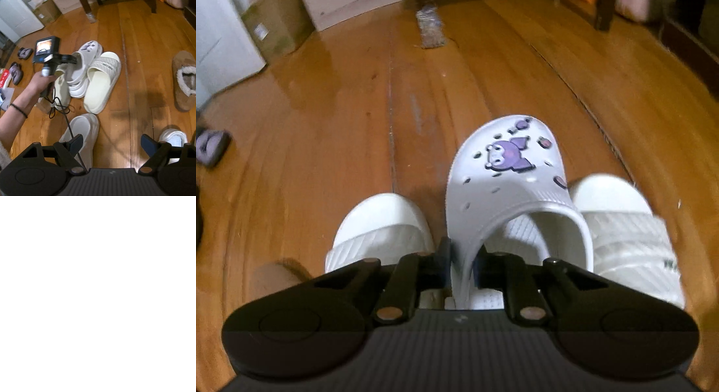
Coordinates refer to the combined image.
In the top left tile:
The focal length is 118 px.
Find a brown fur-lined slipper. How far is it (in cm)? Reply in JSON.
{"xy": [186, 80], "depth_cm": 29.6}
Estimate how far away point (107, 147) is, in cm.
36.9
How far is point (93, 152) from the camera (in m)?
0.377
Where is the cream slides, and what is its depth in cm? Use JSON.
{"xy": [101, 81], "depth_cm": 42.0}
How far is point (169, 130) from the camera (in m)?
0.296
